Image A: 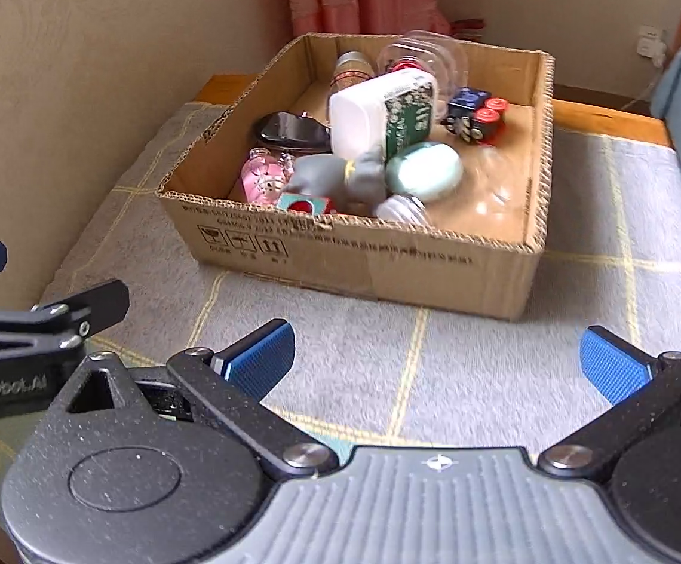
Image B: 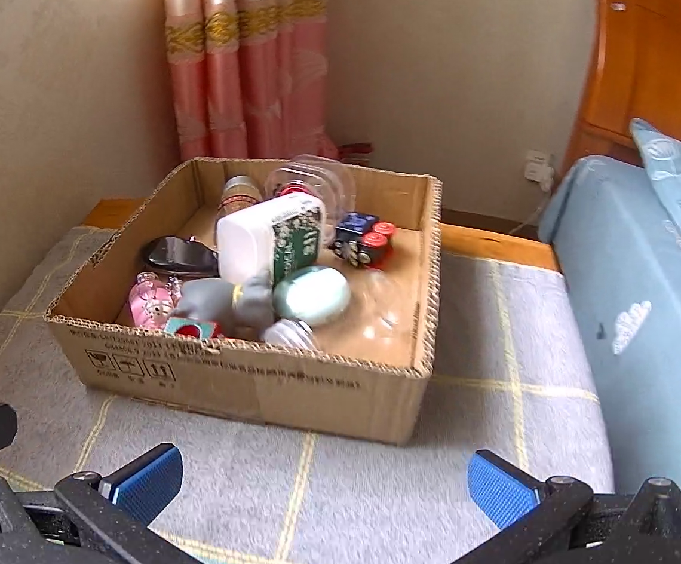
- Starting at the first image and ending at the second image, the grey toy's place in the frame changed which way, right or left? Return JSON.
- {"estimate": "left"}
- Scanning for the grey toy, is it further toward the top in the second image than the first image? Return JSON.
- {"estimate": "no"}
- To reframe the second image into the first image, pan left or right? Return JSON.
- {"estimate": "left"}
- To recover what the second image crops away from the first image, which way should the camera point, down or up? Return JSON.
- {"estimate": "down"}
